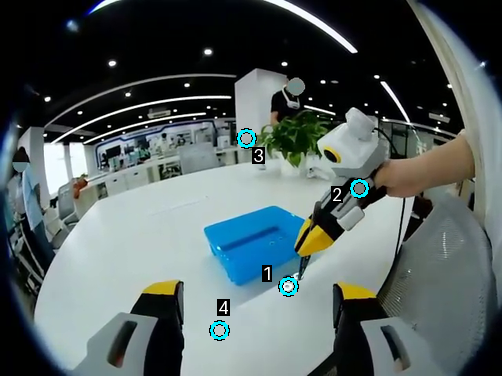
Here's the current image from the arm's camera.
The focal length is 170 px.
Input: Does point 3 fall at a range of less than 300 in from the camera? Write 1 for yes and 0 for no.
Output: 1
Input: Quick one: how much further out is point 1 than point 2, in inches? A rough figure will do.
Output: Approximately 2 in.
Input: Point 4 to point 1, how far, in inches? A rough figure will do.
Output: Approximately 5 in.
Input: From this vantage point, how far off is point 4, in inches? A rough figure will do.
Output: Approximately 6 in.
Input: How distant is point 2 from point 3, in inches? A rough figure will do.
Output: Approximately 132 in.
